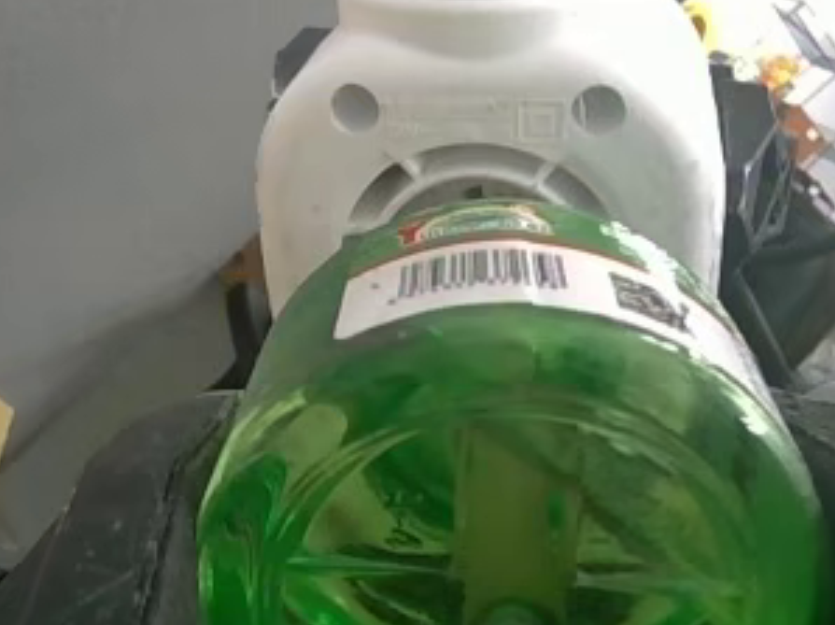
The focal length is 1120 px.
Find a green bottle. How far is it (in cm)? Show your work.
Pixel: (514, 564)
Edge pixels: (200, 536), (812, 504)
Size in pixels = sqrt((812 - 200)^2 + (536 - 504)^2) = 613 px
True size: about 4.1 cm
Depth = focal length * true size / size in pixels = 1120 * 4.1 / 613 = 7.5 cm
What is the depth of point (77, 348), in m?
0.931
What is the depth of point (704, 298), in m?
0.085
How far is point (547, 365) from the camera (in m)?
0.071
